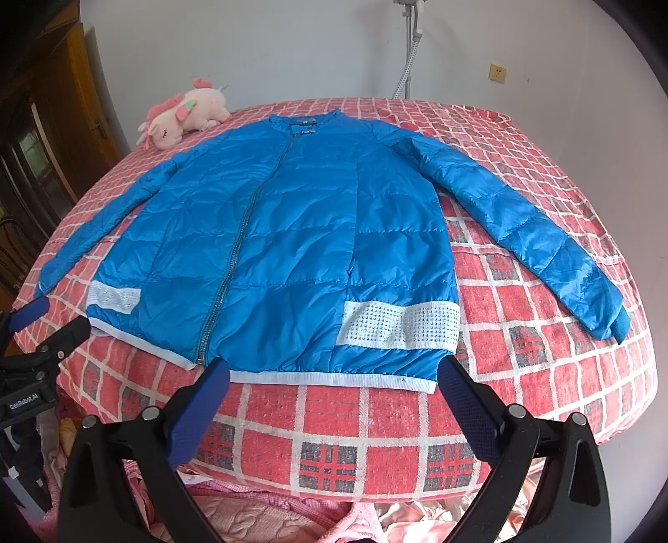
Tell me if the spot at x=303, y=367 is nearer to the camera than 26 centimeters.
yep
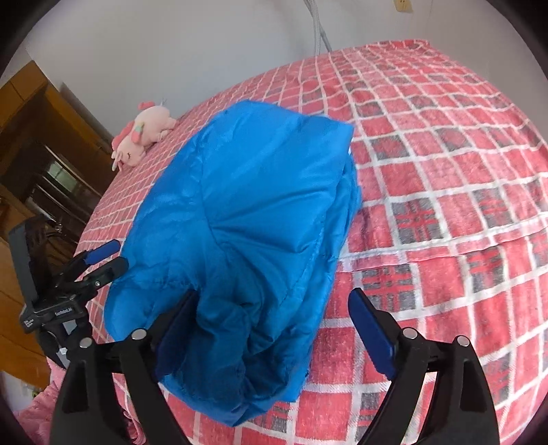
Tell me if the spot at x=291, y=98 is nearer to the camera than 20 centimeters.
nope
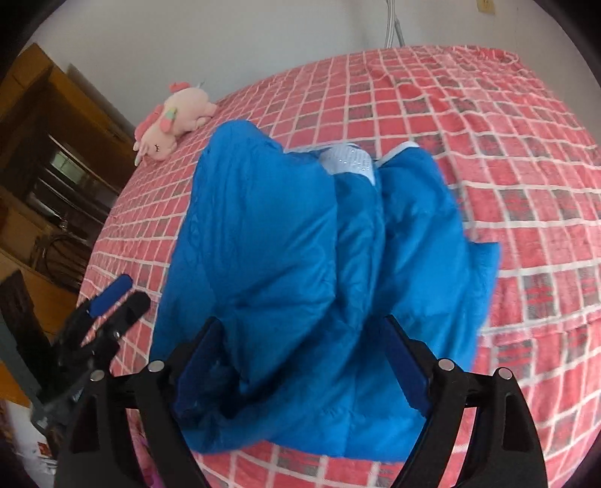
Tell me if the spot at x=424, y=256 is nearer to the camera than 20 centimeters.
yep
